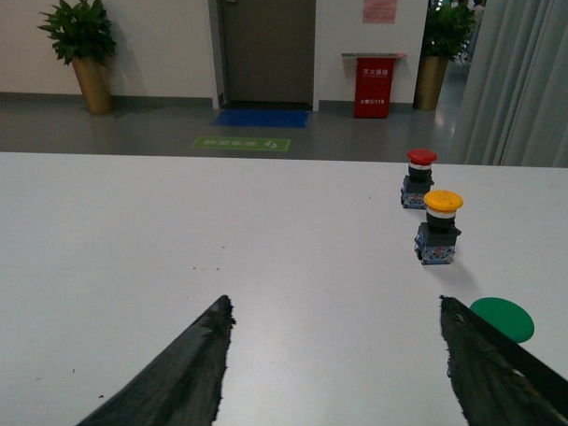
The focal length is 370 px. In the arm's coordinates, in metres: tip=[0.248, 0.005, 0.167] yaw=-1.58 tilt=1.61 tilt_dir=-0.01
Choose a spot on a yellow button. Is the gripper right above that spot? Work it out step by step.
Yellow button: pixel (441, 227)
Where the gripper would land: below the picture
Offset right in the picture ~ 0.131 m
Offset up in the picture ~ 0.255 m
Picture right, in the arm's axes = (cos(yaw), sin(yaw)) = (cos(-1.58), sin(-1.58)) = (-0.009, -1.000)
Picture up, in the arm's axes = (-sin(yaw), cos(yaw)) = (1.000, -0.009)
Move = offset right * picture right + offset up * picture up = 0.131 * (-0.009, -1.000) + 0.255 * (1.000, -0.009) = (0.254, -0.133) m
Target = tip + move = (0.248, 0.005) + (0.254, -0.133) = (0.502, -0.128) m
Distance to move = sqrt(0.254**2 + (-0.133)**2) = 0.287 m
Lined up (within 0.02 m)? 0.287 >= 0.02, so no
